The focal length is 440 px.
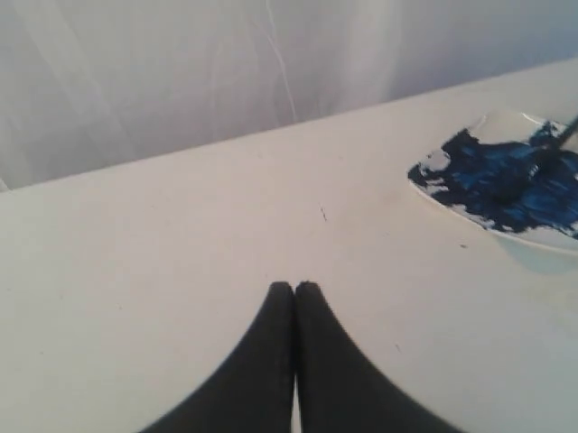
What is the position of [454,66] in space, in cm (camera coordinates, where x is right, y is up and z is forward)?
(29.9, 23.3, 80.2)

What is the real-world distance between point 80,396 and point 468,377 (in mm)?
344

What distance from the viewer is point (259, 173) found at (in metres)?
0.672

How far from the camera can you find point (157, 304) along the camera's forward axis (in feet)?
1.615

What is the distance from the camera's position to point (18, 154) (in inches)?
30.24

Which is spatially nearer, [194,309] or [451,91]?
[194,309]

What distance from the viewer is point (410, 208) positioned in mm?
549

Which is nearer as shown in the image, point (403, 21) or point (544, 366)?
point (544, 366)

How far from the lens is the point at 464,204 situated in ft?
1.731

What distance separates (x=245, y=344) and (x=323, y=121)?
709 millimetres

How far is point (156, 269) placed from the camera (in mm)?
539

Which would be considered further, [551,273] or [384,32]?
[384,32]

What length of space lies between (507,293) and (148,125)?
60.8 centimetres

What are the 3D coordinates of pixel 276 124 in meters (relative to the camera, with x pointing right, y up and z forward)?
(-0.020, 0.132, 0.816)

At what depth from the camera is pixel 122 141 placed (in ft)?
2.575

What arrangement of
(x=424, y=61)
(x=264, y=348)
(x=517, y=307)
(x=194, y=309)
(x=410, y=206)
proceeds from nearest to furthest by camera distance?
1. (x=264, y=348)
2. (x=517, y=307)
3. (x=194, y=309)
4. (x=410, y=206)
5. (x=424, y=61)

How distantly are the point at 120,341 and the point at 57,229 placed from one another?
0.264m

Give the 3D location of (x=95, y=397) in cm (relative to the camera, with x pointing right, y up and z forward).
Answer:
(-17.6, -18.4, 41.2)

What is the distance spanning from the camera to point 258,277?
0.499 meters

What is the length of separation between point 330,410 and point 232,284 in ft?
1.456

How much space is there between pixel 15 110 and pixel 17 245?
0.761ft

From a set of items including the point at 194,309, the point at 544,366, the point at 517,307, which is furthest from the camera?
the point at 194,309

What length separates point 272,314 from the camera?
96 mm
